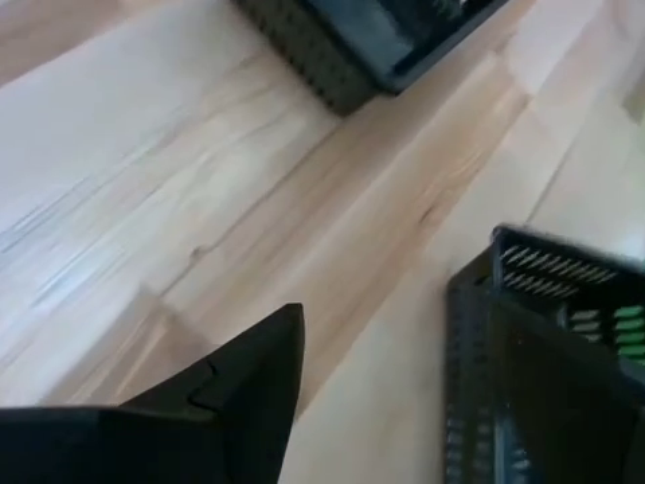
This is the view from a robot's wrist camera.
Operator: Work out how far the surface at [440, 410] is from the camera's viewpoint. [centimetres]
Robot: It's roughly 21.2 centimetres from the lens.
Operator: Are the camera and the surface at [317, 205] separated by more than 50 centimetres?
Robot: No
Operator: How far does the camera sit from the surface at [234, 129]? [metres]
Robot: It's roughly 0.210 metres from the lens.
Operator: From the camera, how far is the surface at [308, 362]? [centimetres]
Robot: Roughly 19.5 centimetres from the viewpoint.
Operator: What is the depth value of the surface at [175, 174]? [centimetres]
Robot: Estimated at 19.5 centimetres.
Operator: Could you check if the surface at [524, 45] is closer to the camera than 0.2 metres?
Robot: No
